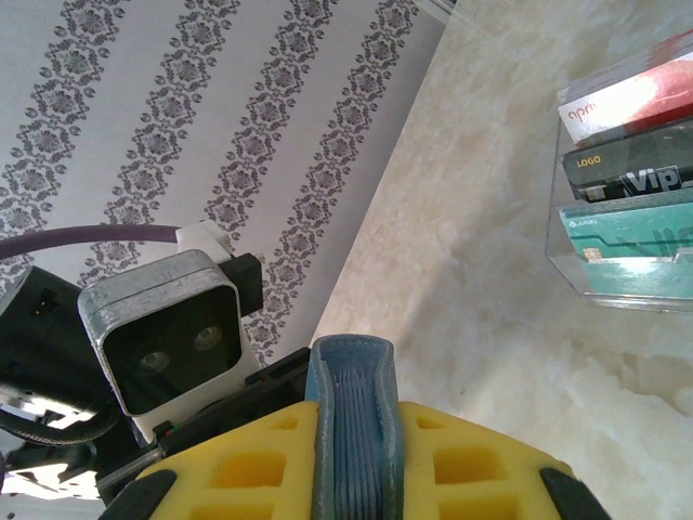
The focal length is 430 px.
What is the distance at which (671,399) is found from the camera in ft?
0.733

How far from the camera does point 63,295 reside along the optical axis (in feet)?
0.637

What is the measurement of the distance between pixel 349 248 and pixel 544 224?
1.505ft

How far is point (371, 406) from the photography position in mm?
87

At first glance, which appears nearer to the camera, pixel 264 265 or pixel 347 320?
pixel 347 320

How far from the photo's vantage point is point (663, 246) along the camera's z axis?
0.724 feet

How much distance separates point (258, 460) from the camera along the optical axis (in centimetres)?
7.1

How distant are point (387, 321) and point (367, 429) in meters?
0.443

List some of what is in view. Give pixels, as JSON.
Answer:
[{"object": "clear stand", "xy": [606, 296]}]

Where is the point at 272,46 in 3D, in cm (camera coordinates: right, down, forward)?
(-11.9, -34.8, 67.5)

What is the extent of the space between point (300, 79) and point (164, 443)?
0.659 meters

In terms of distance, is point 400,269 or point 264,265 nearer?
point 400,269

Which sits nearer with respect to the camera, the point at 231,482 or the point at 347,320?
the point at 231,482

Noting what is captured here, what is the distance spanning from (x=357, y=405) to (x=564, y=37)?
455 millimetres

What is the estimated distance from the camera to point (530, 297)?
33.4cm

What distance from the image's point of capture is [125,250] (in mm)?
621

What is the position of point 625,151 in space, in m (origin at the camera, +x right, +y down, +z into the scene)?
(0.155, -0.063, 0.234)

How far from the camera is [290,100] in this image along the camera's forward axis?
0.700 metres
